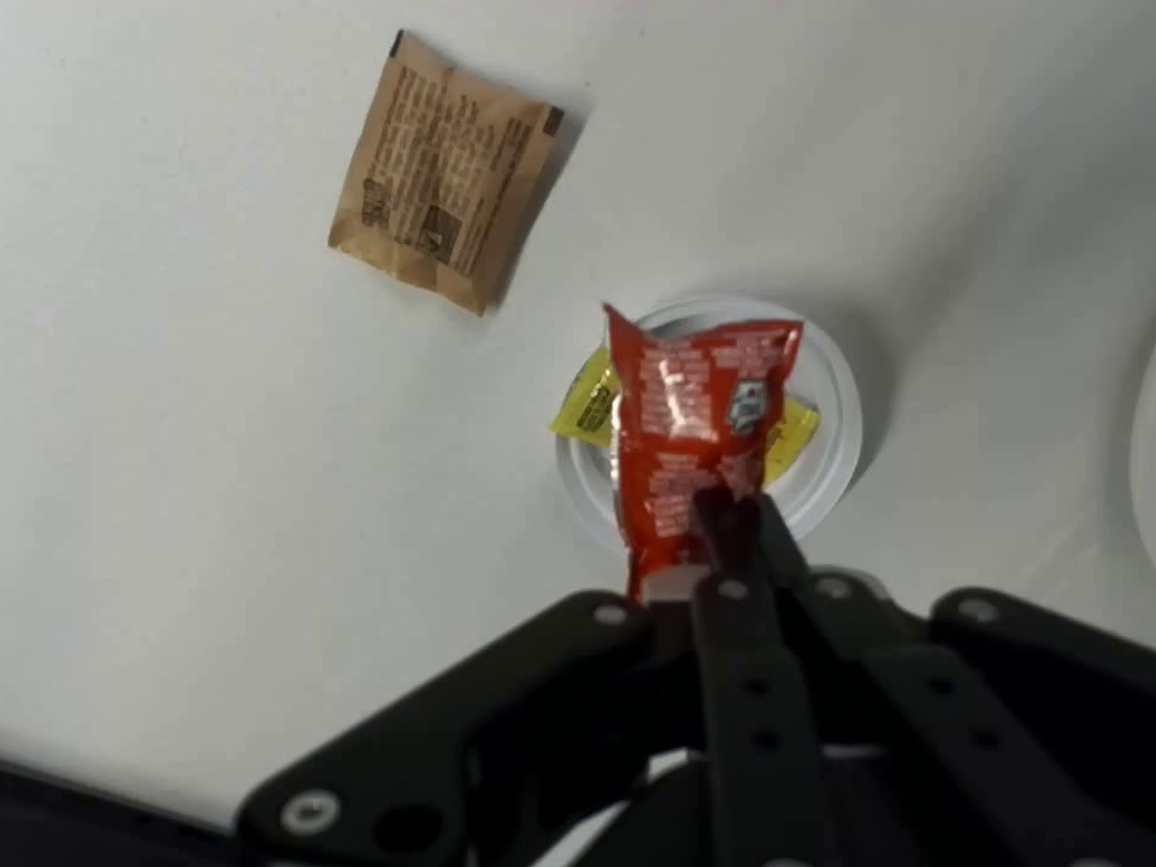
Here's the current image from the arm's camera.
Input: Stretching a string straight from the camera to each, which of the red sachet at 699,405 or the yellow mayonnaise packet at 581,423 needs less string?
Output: the red sachet
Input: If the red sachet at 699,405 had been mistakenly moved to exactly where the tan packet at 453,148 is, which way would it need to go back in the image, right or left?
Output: right
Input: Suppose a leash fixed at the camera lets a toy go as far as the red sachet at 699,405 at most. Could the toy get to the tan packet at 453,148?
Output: no
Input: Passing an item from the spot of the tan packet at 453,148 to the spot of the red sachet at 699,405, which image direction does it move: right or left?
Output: right
